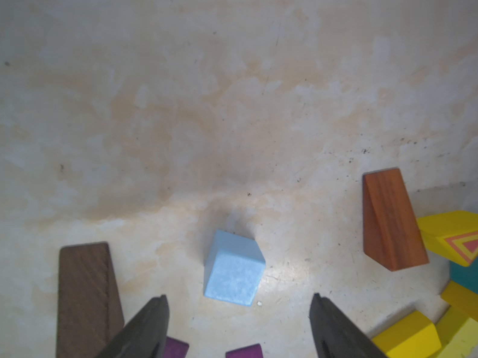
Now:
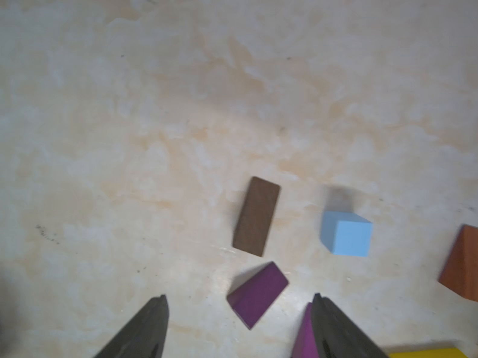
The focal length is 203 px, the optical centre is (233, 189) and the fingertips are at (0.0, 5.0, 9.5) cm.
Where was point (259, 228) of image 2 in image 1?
[91, 318]
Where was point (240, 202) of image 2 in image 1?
[57, 291]
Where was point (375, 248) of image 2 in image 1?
[272, 254]
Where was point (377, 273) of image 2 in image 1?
[290, 280]
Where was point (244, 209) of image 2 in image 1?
[60, 302]
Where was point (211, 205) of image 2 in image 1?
[28, 309]
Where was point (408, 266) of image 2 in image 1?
[322, 254]
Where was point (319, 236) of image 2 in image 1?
[201, 272]
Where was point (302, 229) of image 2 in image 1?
[169, 278]
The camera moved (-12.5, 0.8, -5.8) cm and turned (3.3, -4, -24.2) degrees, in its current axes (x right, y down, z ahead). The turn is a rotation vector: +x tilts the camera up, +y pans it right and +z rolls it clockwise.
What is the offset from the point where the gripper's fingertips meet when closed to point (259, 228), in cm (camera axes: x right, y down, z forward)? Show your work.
Same point in image 1: (91, 318)
Lens distortion: small
With the camera's turn undone = (91, 318) rotated by (-3.3, 4, 24.2) degrees = (66, 261)
Shift in x = 66 − 259 = -193 px
Pixels from centre = 66 − 233 = -167 px
Depth = (focal length × move right − pixels from centre × move ahead) ÷ shift = (203 × (-12.5) − (-167) × (-5.8)) ÷ (-193) = (-2537.5 − 968.6) ÷ (-193) = -3506.1 ÷ (-193) = 18.2 cm
Right of the camera ≈ 2.3 cm
Down from the camera ≈ 3.3 cm
Offset = (right, down, depth) − fingertips = (2.3, 3.3, 18.2) − (0.0, 5.0, 9.5) = (2.3, -1.7, 8.7) cm
Between the fingers? no
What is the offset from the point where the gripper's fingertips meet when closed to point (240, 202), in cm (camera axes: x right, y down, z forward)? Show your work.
Same point in image 1: (57, 291)
Lens distortion: small
With the camera's turn undone = (57, 291) rotated by (-3.3, 4, 24.2) degrees = (50, 223)
Shift in x = 50 − 240 = -190 px
Pixels from centre = 50 − 233 = -183 px
Depth = (focal length × move right − pixels from centre × move ahead) ÷ shift = (203 × (-12.5) − (-183) × (-5.8)) ÷ (-190) = (-2537.5 − 1061.4) ÷ (-190) = -3598.9 ÷ (-190) = 18.9 cm
Right of the camera = (x − centre x) × depth ÷ focal length = (240 − 233) × 18.9 ÷ 203 = 0.7 cm
Down from the camera = (y − centre y) × depth ÷ focal length = (202 − 189) × 18.9 ÷ 203 = 1.2 cm
Offset = (right, down, depth) − fingertips = (0.7, 1.2, 18.9) − (0.0, 5.0, 9.5) = (0.7, -3.8, 9.4) cm
Between the fingers? no
